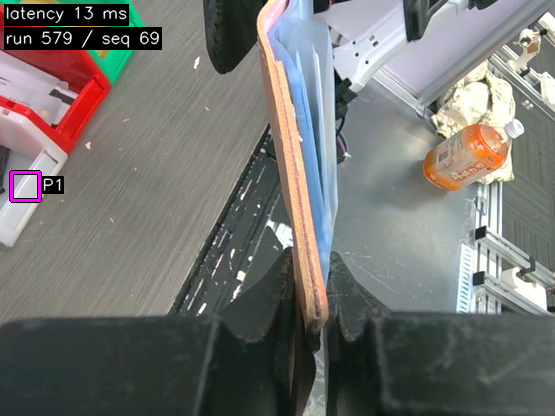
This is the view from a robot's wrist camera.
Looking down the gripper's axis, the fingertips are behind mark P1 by 188 millimetres.
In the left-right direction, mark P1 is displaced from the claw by 302 millimetres left.
